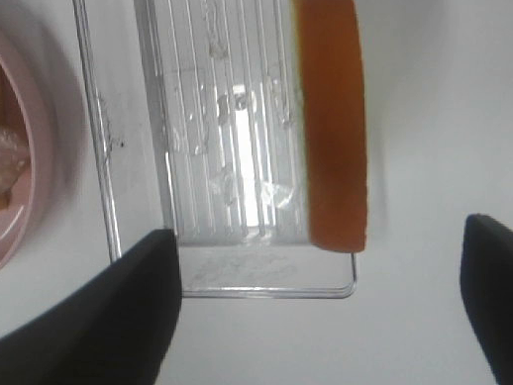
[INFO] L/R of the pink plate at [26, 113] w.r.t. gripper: left
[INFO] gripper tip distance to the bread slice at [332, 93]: 2 inches
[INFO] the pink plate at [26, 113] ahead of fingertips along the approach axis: 7 inches
